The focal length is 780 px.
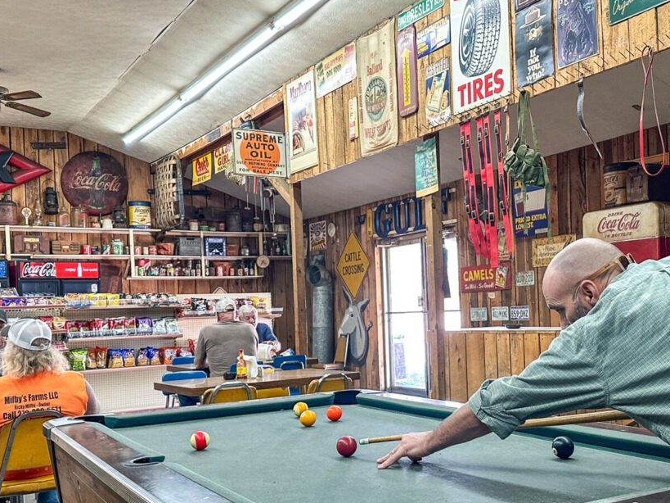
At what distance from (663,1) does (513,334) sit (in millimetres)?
2178

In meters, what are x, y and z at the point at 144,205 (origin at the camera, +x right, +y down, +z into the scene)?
(-2.78, -0.66, 11.88)

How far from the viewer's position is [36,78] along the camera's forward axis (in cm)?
921

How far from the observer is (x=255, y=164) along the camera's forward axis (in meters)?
7.81

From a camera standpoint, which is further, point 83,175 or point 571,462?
point 83,175

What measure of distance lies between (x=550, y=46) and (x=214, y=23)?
365cm

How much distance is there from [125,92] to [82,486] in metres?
7.91

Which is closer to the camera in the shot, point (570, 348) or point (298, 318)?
point (570, 348)

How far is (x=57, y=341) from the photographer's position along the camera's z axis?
993 centimetres

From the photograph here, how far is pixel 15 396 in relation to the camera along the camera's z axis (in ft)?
13.8

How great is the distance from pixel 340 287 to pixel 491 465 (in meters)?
9.04

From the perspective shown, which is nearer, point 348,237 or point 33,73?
point 33,73

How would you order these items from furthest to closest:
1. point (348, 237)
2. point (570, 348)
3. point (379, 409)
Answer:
point (348, 237), point (379, 409), point (570, 348)

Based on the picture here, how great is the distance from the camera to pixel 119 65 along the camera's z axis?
882 cm

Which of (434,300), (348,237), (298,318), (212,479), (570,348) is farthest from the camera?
(348,237)

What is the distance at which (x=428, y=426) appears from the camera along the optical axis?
2.65 metres

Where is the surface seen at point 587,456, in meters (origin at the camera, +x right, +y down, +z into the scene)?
(0.68, 0.55, 2.00)

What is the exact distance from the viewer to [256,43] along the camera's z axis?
754 cm

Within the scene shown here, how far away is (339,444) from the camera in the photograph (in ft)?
7.17

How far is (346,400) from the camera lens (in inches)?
135

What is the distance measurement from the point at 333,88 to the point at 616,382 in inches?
240

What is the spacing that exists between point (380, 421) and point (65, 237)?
9.50 m

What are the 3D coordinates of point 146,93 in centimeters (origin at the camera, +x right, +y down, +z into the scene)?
(-220, -183, 959)
